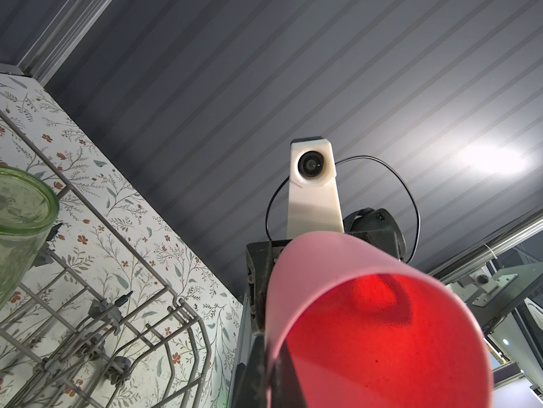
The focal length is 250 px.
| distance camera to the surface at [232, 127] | 603 millimetres |
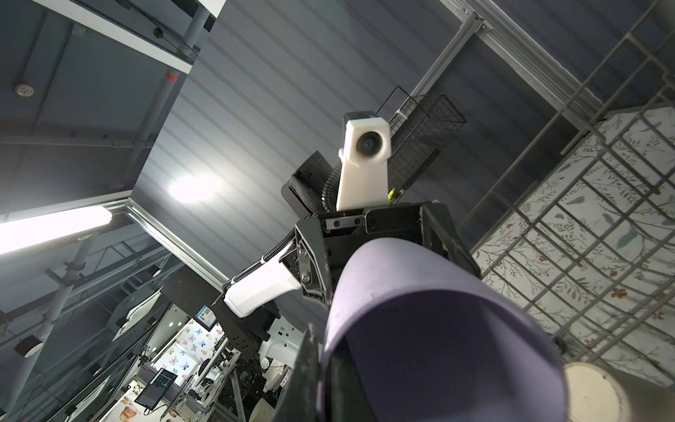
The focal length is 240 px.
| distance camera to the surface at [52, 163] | 2101 millimetres |
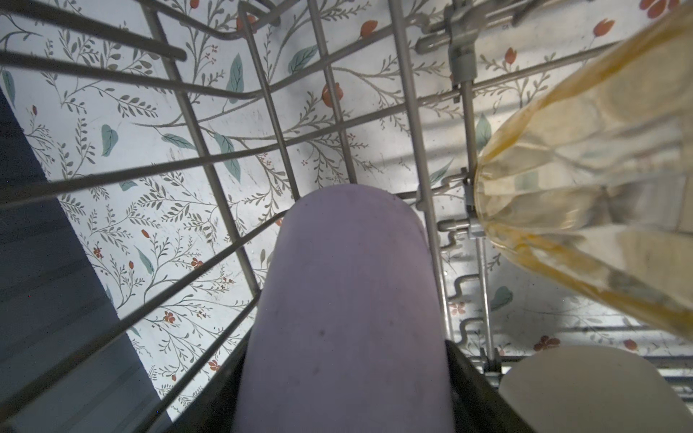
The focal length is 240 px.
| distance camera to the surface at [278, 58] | 167 millimetres |
